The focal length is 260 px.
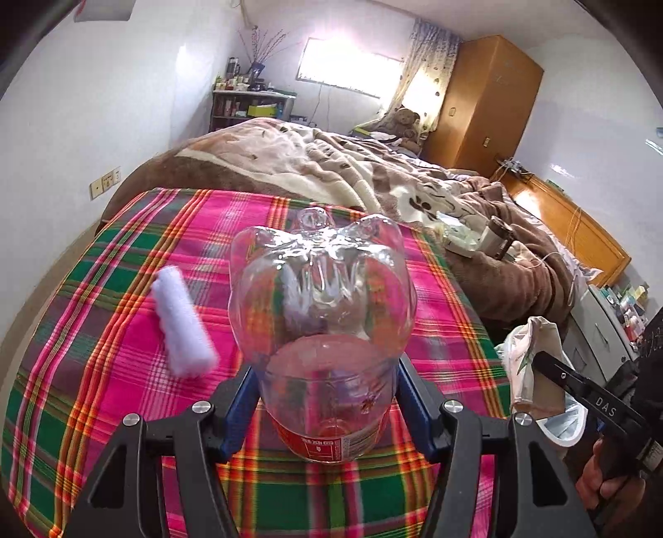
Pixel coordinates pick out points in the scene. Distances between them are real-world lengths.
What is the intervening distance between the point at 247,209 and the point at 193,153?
0.38m

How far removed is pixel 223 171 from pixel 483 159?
2071 millimetres

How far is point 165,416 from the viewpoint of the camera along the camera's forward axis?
0.490 feet

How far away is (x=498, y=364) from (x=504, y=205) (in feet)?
4.20

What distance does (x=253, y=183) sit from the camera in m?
0.56

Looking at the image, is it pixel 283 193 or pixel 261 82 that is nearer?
pixel 283 193

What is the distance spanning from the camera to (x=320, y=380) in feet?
0.27

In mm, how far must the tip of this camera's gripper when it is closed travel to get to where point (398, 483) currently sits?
132

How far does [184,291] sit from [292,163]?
2.269ft

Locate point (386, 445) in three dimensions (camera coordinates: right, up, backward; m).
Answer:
(0.048, -0.128, -0.180)

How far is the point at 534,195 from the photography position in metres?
1.29

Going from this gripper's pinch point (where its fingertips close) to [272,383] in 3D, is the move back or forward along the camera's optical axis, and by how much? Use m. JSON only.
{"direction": "back", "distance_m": 0.041}

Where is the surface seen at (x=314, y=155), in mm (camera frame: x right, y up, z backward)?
(-57, 532, -904)

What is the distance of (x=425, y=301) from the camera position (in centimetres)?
32.8

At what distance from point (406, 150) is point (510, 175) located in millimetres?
1017

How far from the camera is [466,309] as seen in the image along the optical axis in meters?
0.34

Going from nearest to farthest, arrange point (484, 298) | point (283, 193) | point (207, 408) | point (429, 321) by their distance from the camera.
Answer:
1. point (207, 408)
2. point (429, 321)
3. point (283, 193)
4. point (484, 298)

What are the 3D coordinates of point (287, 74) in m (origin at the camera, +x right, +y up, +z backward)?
(-0.404, 2.136, -1.819)

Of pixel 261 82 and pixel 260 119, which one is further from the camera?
pixel 261 82

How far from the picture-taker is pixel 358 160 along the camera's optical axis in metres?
1.02

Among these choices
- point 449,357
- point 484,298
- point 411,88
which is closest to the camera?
point 449,357

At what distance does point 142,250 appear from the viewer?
10.20 inches

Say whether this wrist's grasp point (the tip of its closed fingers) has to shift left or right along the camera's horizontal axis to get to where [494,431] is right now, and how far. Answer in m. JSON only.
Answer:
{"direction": "right", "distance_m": 0.057}

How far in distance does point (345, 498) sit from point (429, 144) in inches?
109.76

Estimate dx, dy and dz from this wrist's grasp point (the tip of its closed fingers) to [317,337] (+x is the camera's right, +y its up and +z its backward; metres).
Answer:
(-0.003, 0.019, 0.046)

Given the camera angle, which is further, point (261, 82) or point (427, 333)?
point (261, 82)

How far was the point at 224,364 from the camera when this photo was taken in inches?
7.83
